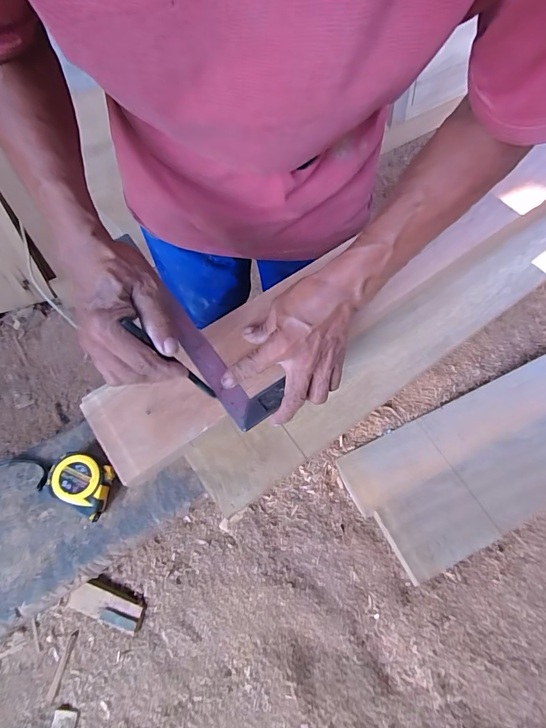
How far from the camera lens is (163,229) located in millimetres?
573

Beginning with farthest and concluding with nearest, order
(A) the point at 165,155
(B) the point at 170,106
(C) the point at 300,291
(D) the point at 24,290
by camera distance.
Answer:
(D) the point at 24,290 → (A) the point at 165,155 → (C) the point at 300,291 → (B) the point at 170,106

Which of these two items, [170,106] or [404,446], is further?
[404,446]

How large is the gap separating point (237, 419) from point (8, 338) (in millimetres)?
1177

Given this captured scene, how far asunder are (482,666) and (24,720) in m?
0.673

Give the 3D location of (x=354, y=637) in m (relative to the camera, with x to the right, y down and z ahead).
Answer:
(0.115, 0.385, 0.553)

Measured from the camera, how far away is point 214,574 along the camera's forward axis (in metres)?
0.587

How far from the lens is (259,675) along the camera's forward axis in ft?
1.741

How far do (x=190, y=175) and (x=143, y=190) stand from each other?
10.1cm

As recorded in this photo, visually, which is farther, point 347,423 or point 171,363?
point 347,423

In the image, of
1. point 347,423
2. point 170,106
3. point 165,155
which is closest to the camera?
point 170,106

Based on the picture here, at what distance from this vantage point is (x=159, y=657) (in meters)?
0.574

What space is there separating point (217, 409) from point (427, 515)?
1.179 ft

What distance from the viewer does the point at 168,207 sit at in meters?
0.526

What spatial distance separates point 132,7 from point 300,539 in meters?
0.618

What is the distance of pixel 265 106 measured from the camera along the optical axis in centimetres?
28.0

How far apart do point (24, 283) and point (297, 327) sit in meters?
1.204

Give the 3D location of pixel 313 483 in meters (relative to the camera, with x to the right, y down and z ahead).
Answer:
(0.065, 0.193, 0.632)

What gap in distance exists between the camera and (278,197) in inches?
17.59

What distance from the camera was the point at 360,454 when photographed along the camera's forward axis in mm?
630

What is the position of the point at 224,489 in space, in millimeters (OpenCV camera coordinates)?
(-56, 147, 459)

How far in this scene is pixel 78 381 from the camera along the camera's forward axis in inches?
47.43

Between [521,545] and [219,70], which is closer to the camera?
[219,70]
